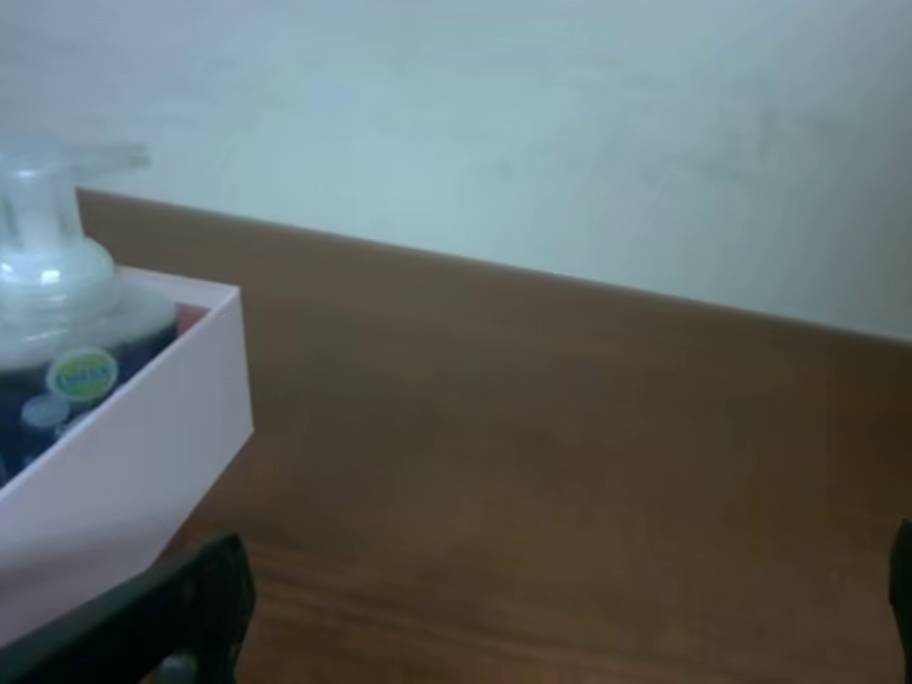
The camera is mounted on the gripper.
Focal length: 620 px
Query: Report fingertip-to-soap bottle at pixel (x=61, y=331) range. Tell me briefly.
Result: roughly 239 mm
